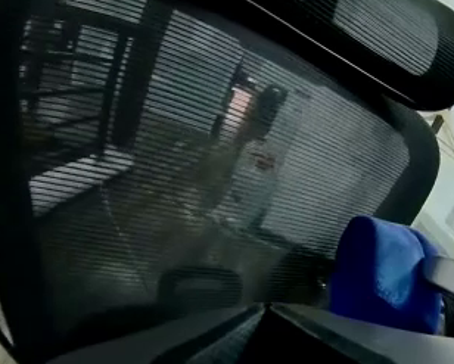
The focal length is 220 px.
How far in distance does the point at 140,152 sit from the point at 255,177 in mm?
102

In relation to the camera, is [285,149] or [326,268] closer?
[285,149]

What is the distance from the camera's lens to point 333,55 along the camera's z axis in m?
0.18

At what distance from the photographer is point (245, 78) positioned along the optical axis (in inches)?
7.05

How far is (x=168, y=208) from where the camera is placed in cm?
19.4

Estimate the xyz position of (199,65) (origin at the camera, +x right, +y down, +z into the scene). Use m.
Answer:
(-0.023, -0.092, 0.168)

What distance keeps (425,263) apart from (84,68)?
0.31 metres

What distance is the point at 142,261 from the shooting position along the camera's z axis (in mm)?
201

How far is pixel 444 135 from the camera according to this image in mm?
800

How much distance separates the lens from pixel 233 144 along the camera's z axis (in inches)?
7.53

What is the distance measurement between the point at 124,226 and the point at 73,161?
0.07 metres

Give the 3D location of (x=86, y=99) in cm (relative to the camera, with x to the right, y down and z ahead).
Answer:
(-10.5, -6.1, 15.2)

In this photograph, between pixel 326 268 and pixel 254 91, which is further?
pixel 326 268

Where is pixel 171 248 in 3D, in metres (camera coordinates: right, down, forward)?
(-0.053, 0.062, 0.205)

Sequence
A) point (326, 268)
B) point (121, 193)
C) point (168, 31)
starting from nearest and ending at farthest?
point (168, 31) < point (121, 193) < point (326, 268)

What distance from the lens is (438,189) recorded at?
1.06 meters

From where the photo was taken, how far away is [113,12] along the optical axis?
5.48 inches

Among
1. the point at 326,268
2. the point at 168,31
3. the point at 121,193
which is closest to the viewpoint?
the point at 168,31

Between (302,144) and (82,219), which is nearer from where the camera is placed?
(82,219)

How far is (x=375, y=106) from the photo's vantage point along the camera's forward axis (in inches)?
8.46

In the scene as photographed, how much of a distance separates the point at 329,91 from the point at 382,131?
93 mm

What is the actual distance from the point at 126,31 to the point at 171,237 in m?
0.17

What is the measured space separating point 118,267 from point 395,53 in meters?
0.35
